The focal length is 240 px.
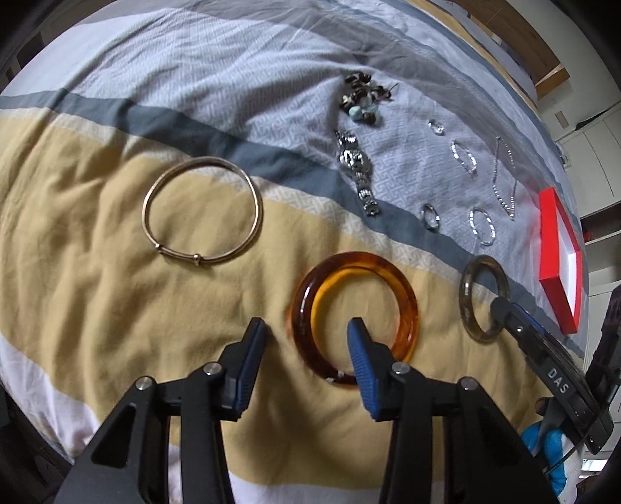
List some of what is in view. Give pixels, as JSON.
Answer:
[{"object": "gold bangle", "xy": [202, 211]}, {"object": "amber bangle", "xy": [302, 316]}]

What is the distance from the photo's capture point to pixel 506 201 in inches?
8.23

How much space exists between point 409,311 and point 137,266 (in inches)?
6.11

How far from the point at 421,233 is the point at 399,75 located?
0.205 metres

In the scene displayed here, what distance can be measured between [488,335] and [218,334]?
206mm

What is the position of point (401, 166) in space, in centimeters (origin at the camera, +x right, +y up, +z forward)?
(7.2, 7.3, 16.2)

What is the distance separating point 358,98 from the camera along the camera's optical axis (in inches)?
6.44

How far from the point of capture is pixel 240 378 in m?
0.069

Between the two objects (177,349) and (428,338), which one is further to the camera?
(428,338)

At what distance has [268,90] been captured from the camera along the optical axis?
136 mm

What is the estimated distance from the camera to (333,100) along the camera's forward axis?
153 millimetres

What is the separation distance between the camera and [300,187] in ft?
0.441

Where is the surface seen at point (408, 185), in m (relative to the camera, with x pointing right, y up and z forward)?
(0.076, 0.057, 0.160)

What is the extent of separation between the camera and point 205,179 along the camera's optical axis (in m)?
0.122

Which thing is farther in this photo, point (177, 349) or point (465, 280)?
point (465, 280)

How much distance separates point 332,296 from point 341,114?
0.441ft

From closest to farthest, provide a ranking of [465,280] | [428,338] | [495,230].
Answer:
[428,338] < [465,280] < [495,230]

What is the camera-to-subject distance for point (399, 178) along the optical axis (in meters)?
0.159
